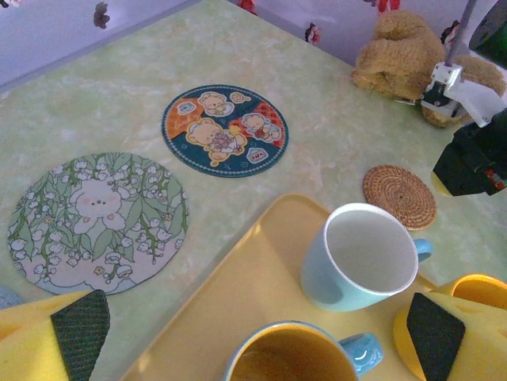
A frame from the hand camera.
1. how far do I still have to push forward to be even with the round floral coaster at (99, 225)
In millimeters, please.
Counting only the direction the gripper points, the round floral coaster at (99, 225) is ahead of the jaw tips by 201 mm.
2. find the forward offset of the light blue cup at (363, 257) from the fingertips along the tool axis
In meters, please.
Along the tool axis, the light blue cup at (363, 257) sits beyond the tool tip by 0.172 m.
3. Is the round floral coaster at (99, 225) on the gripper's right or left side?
To bring the tool in line with the round floral coaster at (99, 225), nudge it left.
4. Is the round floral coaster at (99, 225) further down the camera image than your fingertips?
No.
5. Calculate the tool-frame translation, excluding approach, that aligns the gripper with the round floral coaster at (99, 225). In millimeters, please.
To center the round floral coaster at (99, 225) on the tool axis, the gripper moves 171 mm left and 124 mm down.
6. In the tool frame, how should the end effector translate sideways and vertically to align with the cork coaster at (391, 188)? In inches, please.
In the gripper's frame, pointing the fingers straight at the cork coaster at (391, 188) calls for a shift of 7.4 in right and 5.4 in down.
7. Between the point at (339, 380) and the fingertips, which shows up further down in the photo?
In the photo, the point at (339, 380) appears further down.
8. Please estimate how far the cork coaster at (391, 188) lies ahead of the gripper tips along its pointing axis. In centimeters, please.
Moving straight along its axis, the tool tip reaches the level of the cork coaster at (391, 188) after 31.8 cm.
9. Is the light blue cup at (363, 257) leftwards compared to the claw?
No.
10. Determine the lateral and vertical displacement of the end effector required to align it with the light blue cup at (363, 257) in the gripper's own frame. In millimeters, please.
In the gripper's own frame, pointing the fingers straight at the light blue cup at (363, 257) calls for a shift of 105 mm right and 138 mm down.
